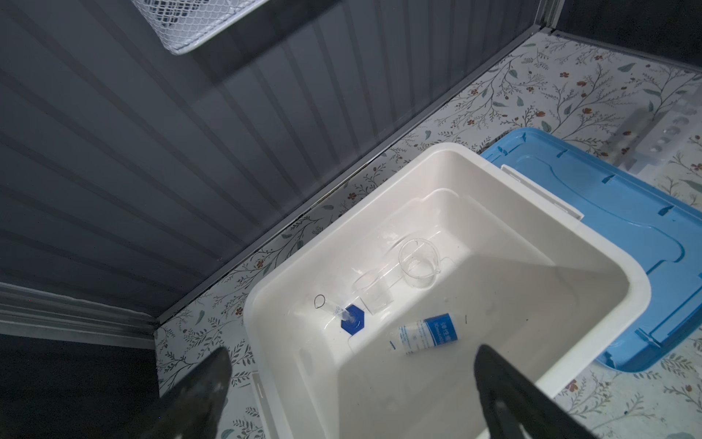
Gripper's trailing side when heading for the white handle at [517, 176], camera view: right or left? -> left
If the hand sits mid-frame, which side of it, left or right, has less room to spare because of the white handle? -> right
